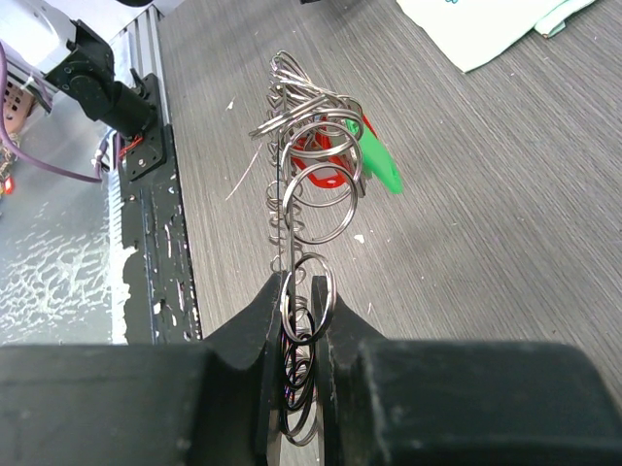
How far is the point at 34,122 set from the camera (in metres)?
0.80

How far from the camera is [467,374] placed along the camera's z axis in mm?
33

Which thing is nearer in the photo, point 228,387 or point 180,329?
point 228,387

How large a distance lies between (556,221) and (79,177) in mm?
641

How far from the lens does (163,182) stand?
0.51 m

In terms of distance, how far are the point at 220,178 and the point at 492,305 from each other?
330 millimetres

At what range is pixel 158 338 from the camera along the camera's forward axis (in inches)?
16.60

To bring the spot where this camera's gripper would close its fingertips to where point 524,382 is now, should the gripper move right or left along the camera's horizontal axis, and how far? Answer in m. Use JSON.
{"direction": "right", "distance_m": 0.021}

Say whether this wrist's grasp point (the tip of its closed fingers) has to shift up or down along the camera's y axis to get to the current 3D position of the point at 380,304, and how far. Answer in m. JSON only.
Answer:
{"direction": "down", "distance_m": 0.038}

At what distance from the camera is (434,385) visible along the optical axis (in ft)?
0.11

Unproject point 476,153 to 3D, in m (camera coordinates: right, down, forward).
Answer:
(0.146, -0.071, 0.324)

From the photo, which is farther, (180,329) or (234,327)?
(180,329)

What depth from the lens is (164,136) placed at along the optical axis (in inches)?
21.51

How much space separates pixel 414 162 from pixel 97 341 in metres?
0.42

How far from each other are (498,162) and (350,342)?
0.29 meters

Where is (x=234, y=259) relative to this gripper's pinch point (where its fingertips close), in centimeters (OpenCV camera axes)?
(-7.4, 0.6, 26.1)

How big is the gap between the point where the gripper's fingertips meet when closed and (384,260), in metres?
0.19

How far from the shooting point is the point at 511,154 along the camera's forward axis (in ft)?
1.02

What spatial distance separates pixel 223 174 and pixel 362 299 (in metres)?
0.24

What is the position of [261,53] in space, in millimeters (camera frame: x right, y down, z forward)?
(-59, -248, 514)

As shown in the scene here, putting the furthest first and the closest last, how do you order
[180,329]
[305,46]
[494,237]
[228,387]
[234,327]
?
[305,46]
[180,329]
[494,237]
[234,327]
[228,387]

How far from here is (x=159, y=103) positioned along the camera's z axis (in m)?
0.58

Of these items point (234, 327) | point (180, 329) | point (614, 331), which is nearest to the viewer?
point (234, 327)

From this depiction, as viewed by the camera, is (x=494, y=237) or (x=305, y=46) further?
(x=305, y=46)

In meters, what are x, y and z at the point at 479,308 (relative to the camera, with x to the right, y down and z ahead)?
(0.129, 0.053, 0.282)

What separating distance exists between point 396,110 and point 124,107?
37.5 cm

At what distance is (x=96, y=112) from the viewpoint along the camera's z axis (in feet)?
1.65
